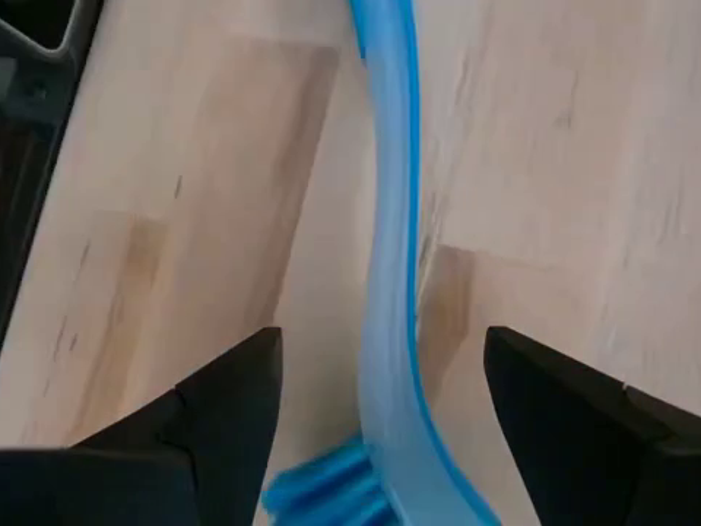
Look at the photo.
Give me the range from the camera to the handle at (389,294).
130 mm
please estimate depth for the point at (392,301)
129 mm
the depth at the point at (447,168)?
144 mm
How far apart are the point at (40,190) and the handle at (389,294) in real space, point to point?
132 mm
